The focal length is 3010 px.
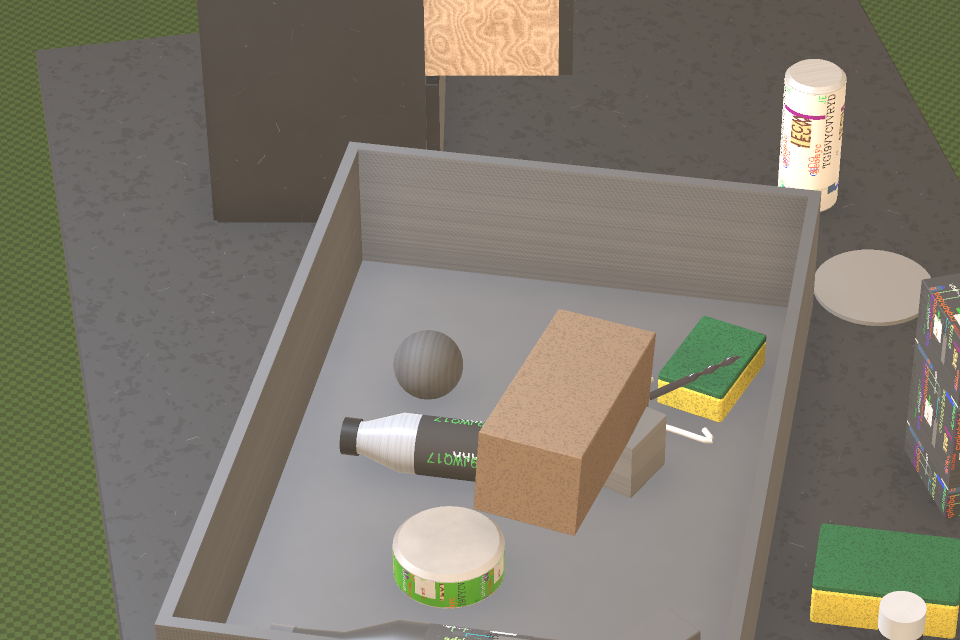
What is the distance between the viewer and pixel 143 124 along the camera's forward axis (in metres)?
2.788

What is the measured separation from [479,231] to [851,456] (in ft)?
1.267

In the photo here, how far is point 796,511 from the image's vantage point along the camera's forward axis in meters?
2.355

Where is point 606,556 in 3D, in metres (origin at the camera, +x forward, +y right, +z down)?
(2.311, 0.097, 0.181)

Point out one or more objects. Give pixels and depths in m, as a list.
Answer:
- ball [428, 364]: 2.425 m
- can [449, 557]: 2.260 m

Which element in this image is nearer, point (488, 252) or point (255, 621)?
point (255, 621)

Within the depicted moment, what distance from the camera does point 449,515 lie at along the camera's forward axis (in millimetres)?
2297

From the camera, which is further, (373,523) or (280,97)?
(280,97)

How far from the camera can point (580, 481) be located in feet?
7.255

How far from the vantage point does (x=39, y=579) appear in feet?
11.969

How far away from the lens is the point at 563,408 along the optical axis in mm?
2249

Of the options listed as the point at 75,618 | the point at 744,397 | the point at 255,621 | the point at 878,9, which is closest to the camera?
the point at 255,621

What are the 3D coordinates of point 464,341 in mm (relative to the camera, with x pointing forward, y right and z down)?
(2523, -13, 18)

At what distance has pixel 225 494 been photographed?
2.209 m

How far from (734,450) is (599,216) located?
0.252 m

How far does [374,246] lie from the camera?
2.602 metres

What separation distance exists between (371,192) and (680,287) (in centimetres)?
27.5

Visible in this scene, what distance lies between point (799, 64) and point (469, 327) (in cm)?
37.4
